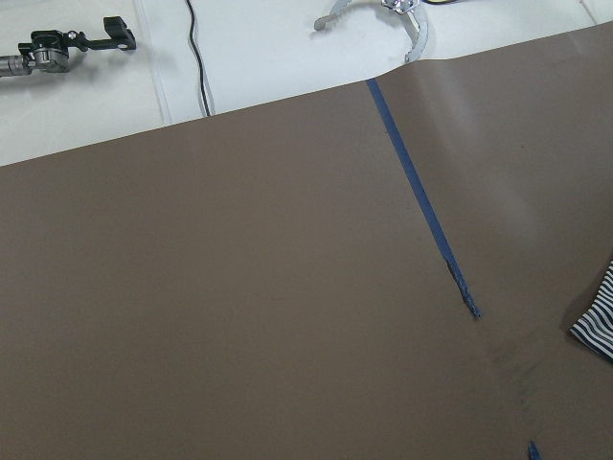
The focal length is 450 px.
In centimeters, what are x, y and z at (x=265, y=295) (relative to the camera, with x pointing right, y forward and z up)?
(-3.5, 38.0, -5.4)

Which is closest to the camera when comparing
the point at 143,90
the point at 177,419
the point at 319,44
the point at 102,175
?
the point at 177,419

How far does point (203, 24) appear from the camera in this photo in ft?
1.929

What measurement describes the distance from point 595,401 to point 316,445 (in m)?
0.237

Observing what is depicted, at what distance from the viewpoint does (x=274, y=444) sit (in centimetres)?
34.4

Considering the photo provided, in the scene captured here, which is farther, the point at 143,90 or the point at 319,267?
the point at 143,90

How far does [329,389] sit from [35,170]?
322mm

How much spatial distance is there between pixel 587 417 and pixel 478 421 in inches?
3.72

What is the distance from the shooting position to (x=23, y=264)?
374mm

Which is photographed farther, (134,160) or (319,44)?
(319,44)

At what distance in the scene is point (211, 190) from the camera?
0.406 m

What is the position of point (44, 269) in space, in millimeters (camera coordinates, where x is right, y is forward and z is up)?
(-221, 374, -31)

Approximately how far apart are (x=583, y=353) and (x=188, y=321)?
34.0cm

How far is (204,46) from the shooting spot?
57.7 centimetres

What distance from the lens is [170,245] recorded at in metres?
0.387

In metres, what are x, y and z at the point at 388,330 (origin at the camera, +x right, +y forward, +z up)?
(0.069, 0.378, -0.083)

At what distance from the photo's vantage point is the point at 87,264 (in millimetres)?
378

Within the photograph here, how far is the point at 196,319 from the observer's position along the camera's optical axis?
370mm

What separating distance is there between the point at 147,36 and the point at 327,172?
1.103 ft

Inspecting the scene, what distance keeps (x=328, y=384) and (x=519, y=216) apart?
238 mm

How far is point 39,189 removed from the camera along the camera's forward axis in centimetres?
39.5

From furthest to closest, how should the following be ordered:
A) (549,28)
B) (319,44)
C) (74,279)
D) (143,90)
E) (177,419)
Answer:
(549,28) → (319,44) → (143,90) → (74,279) → (177,419)
